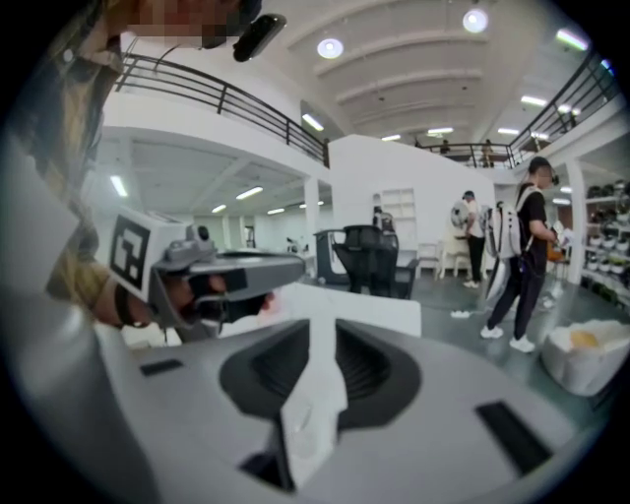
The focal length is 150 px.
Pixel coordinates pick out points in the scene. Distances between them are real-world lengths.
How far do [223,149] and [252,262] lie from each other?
2.48m

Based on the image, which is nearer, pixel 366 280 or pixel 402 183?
pixel 366 280

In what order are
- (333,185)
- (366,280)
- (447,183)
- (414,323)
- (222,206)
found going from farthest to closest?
(222,206) > (333,185) > (447,183) > (366,280) > (414,323)

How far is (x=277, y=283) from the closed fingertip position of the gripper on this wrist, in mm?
46

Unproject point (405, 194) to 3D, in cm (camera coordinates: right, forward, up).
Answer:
(184.4, 282.4, 116.1)

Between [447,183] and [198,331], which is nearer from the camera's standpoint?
[198,331]

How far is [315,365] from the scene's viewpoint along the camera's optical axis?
307 millimetres

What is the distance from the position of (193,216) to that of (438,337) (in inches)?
299.81

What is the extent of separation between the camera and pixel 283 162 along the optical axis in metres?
2.48

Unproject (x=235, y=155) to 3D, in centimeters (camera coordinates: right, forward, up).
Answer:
(-130.4, 190.8, 145.9)

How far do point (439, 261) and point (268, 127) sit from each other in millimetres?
4216

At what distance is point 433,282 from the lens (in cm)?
235.7

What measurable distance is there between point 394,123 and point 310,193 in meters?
5.48

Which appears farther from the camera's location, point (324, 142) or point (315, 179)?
point (324, 142)

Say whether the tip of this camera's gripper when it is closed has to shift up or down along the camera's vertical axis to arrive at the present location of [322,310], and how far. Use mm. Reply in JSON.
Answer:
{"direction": "down", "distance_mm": 196}

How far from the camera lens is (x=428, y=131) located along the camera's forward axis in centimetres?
440.2

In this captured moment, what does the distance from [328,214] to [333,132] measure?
3.19 meters

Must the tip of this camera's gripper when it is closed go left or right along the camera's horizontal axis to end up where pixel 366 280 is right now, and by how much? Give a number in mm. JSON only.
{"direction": "right", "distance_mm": 383}

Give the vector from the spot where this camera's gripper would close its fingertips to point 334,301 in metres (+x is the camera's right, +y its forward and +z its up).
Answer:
(0.072, 0.518, -0.181)

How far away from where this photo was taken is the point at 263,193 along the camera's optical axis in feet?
14.86

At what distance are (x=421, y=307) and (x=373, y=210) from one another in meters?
2.26

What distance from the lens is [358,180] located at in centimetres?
331.2

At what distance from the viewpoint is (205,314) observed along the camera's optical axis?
128 millimetres

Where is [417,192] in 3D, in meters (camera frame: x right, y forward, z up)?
(2.093, 2.698, 1.188)

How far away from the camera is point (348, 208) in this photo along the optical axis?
352.3 centimetres

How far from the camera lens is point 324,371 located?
0.945ft

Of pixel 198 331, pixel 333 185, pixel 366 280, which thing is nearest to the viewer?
pixel 198 331
